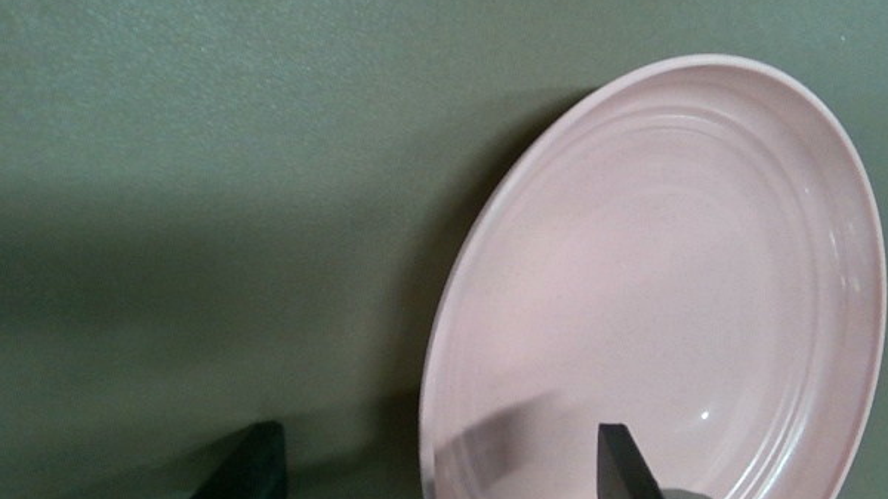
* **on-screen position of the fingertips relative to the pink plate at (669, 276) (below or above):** below
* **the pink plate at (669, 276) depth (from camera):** 19.8 cm
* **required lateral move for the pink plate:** right
